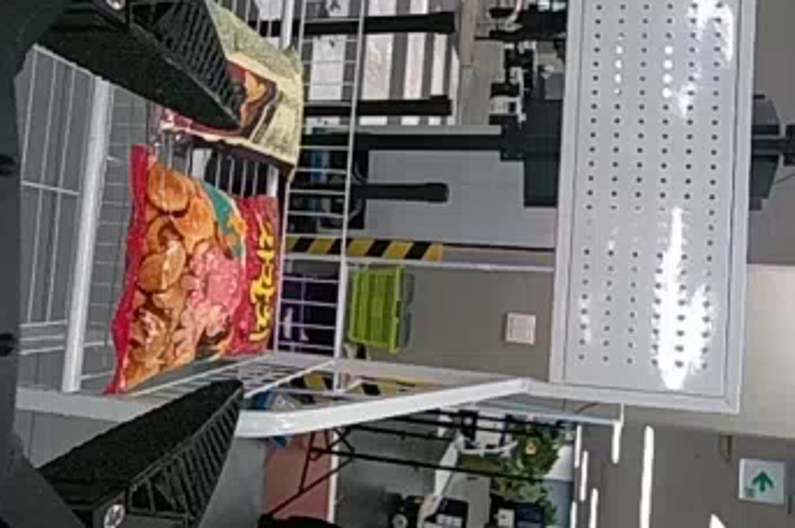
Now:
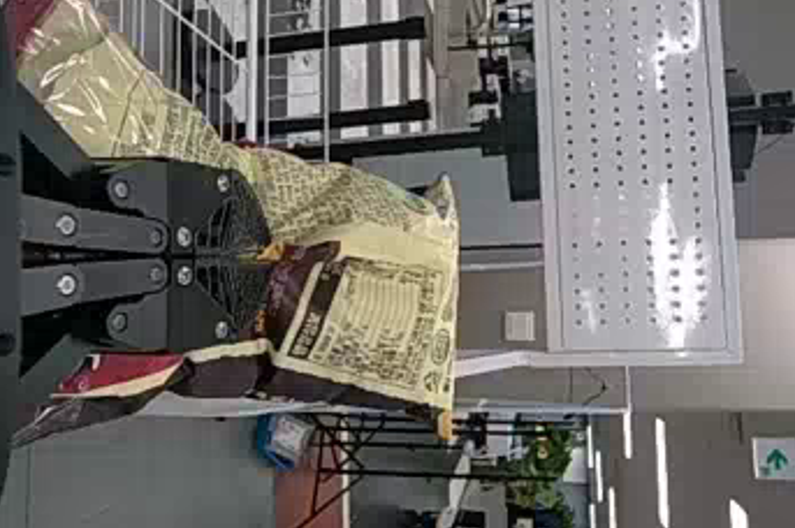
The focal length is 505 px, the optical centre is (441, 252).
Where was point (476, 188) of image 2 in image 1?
[491, 191]
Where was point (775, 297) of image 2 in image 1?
[779, 325]
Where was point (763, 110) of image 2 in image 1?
[787, 140]
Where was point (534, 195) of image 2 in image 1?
[547, 203]
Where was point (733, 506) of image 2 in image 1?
[714, 521]
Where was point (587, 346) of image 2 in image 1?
[587, 379]
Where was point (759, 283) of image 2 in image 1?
[764, 309]
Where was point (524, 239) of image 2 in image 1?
[533, 243]
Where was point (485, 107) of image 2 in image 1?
[506, 100]
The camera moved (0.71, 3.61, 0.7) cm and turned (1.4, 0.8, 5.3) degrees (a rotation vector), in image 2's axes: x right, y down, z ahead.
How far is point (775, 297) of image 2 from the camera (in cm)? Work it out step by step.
In image 1: (779, 325)
Lens distortion: small
Without the rotation = (779, 325) rotated by (-1.4, -0.8, -5.3) degrees = (776, 306)
Parallax in y = 306 − 297 = 9 px, too small to triangulate
Estimated depth ≈ 197.6 cm
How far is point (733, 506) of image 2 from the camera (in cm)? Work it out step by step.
In image 1: (714, 521)
Lens distortion: small
Without the rotation = (714, 521) rotated by (-1.4, -0.8, -5.3) degrees = (733, 509)
Parallax in y = 509 − 506 = 3 px, too small to triangulate
Estimated depth ≈ 286.3 cm
